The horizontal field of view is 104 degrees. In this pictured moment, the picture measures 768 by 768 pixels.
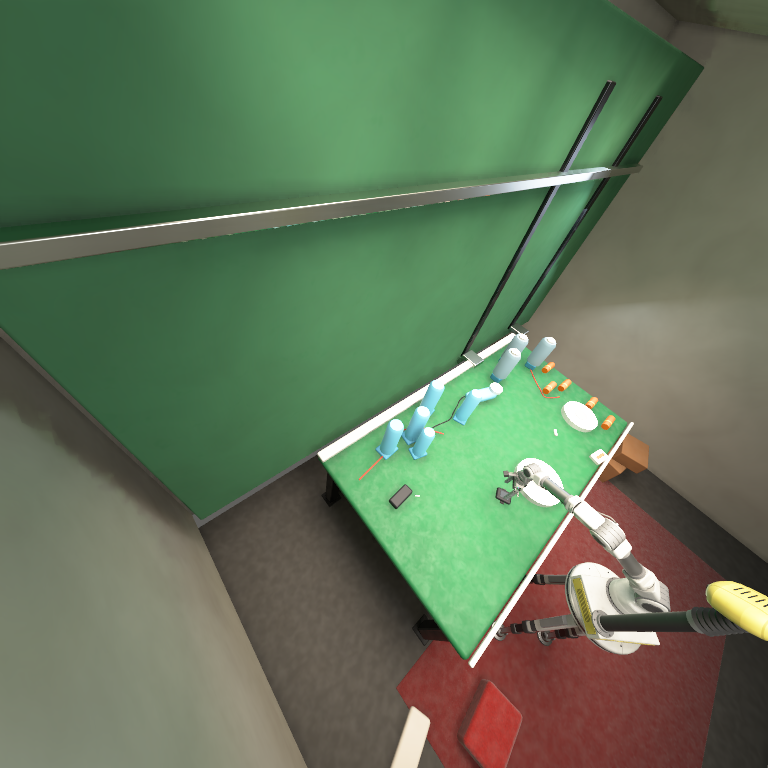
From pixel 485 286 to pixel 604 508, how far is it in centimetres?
223.7

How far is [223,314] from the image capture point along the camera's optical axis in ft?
2.57

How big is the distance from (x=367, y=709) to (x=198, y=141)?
2.40 m

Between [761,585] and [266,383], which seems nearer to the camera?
[266,383]

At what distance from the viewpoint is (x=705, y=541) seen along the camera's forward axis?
2.54 m

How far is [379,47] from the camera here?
0.61m

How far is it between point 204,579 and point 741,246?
3702mm

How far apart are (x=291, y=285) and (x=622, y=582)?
69.64 inches

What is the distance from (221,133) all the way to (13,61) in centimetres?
24.3

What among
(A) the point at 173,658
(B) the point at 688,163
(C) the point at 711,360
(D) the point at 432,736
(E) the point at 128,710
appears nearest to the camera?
(E) the point at 128,710

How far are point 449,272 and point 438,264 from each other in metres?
0.13

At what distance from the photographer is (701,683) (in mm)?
1897

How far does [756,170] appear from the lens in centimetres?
177.2

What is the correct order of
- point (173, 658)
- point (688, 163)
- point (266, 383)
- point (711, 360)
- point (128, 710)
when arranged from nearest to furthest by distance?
point (128, 710) → point (173, 658) → point (266, 383) → point (688, 163) → point (711, 360)

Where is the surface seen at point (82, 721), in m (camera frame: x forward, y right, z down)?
(0.418, -0.423, 0.473)

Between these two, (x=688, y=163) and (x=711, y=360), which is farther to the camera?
(x=711, y=360)

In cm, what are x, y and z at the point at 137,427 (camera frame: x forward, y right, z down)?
(84.8, -70.2, 12.4)

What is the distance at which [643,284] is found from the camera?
2372 mm

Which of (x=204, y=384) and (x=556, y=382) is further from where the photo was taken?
(x=556, y=382)

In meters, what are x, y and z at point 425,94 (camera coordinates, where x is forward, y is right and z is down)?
(0.738, 0.103, -0.717)

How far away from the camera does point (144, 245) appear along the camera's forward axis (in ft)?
1.76

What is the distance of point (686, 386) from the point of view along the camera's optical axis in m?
2.43

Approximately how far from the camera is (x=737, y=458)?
238.1 centimetres
